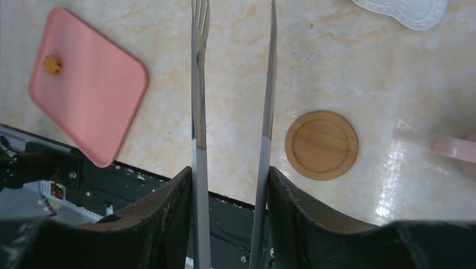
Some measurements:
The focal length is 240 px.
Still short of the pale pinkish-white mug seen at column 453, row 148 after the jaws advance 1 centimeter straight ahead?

yes

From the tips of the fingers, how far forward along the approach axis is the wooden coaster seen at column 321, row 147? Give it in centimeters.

10.9 centimeters

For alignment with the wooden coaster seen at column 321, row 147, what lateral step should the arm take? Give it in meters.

right by 0.111 meters

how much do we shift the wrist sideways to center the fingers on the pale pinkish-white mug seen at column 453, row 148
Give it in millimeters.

right by 170 millimeters

